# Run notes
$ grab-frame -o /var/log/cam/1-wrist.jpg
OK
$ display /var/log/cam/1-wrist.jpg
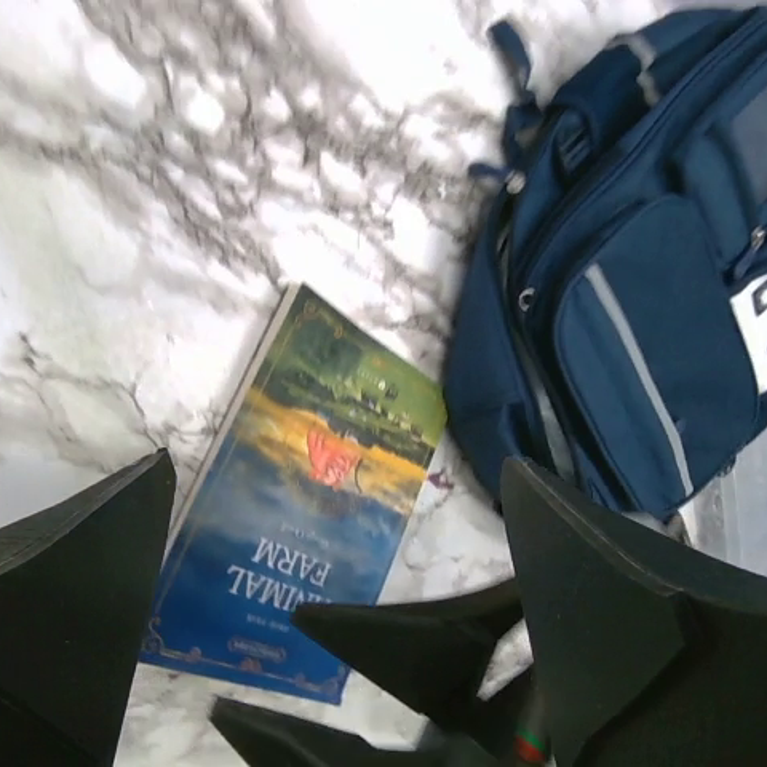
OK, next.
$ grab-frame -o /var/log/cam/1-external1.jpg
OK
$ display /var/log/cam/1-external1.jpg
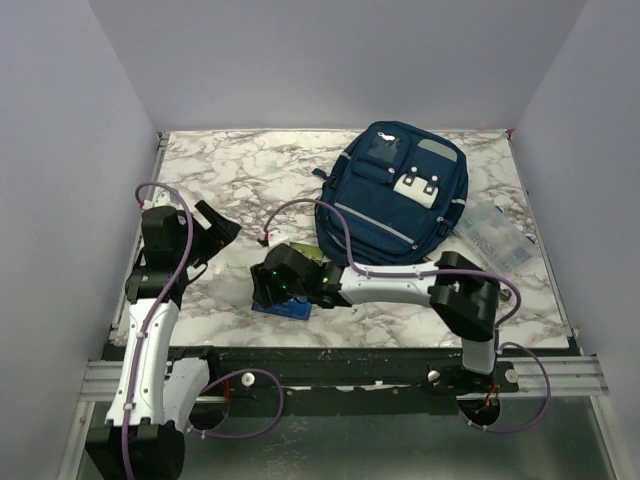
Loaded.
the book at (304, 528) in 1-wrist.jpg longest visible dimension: 0.207 metres
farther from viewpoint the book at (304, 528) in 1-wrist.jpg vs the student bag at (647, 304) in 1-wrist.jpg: The student bag
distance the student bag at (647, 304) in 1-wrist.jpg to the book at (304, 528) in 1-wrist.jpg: 0.281 metres
